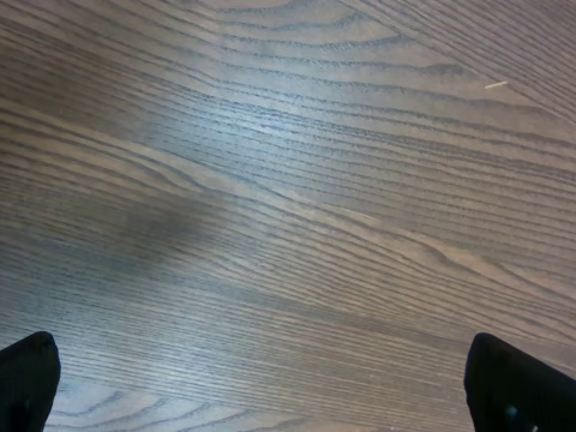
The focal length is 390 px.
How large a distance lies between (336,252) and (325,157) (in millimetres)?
67

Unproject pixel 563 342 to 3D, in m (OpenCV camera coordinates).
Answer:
(0.249, 0.115, 0.373)

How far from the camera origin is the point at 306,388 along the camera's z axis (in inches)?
11.68

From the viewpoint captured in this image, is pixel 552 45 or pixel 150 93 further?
pixel 552 45

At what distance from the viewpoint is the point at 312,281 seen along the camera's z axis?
0.278m

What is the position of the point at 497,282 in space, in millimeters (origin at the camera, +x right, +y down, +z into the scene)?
(170, 55, 331)

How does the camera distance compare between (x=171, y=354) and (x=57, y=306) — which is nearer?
(x=57, y=306)

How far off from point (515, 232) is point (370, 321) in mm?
139

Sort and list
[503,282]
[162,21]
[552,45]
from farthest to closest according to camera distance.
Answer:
[503,282] > [552,45] > [162,21]

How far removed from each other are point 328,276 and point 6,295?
20.6 cm

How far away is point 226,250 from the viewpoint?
0.253 meters

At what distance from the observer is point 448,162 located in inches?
11.46

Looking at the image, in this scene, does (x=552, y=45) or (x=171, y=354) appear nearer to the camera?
(x=171, y=354)

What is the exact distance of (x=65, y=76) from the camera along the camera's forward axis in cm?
20.3

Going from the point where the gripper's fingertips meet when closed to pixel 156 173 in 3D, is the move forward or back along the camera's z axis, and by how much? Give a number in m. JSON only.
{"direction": "forward", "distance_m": 0.135}

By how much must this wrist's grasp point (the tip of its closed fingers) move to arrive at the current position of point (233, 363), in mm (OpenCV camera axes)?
(-30, 70, 178)

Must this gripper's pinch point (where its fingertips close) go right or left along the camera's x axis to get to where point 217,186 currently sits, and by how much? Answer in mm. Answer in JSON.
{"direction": "left", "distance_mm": 36}

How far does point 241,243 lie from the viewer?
25.5 centimetres

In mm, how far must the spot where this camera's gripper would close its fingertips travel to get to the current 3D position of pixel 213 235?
160

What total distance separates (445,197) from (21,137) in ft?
0.922

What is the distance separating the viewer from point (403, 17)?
257mm

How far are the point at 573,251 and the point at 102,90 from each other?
0.386 meters

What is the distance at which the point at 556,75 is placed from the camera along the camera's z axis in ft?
0.996

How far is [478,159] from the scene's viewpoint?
11.75 inches

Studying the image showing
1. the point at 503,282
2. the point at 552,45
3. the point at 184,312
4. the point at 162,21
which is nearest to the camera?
the point at 162,21

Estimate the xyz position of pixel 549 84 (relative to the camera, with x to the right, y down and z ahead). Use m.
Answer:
(0.193, -0.097, 0.303)

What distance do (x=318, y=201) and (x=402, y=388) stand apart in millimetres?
178
